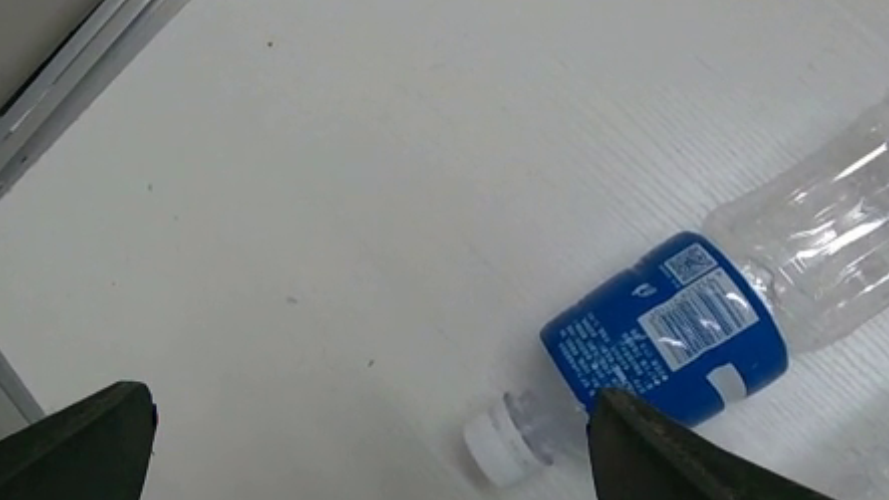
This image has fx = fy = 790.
To approach the metal rail at pixel [71, 87] from its side facing away from the gripper, should you come in from the left or right, in the camera's view? Format: JSON
Answer: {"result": "left"}
Would it be correct to say the metal rail at pixel [71, 87] sits farther from the lens than the blue-labelled bottle at pixel [671, 328]? Format: JSON
Answer: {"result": "yes"}
To line the blue-labelled bottle at pixel [671, 328] up vertically with the metal rail at pixel [71, 87] in the picture, must the blue-labelled bottle at pixel [671, 328] slide to the left? Format: JSON
Answer: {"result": "yes"}
Sweeping your gaze down the frame from its upper edge, which would you notice first, the metal rail at pixel [71, 87] or the blue-labelled bottle at pixel [671, 328]? Format: JSON
Answer: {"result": "the metal rail"}
